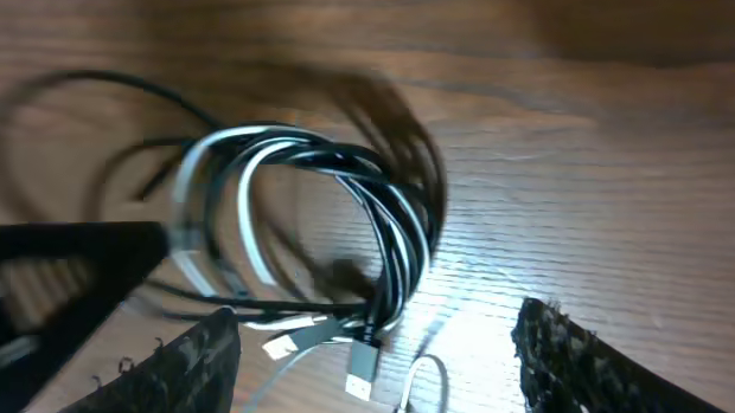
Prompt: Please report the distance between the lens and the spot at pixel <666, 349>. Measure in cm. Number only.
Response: 15.6

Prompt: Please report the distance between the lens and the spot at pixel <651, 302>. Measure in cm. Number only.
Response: 15.4

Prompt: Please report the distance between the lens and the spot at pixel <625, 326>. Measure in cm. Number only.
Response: 16.0

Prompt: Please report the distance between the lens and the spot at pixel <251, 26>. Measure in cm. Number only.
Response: 19.0

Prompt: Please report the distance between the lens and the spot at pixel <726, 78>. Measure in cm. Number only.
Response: 12.8

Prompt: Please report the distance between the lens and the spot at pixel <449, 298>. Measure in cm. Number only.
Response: 18.8

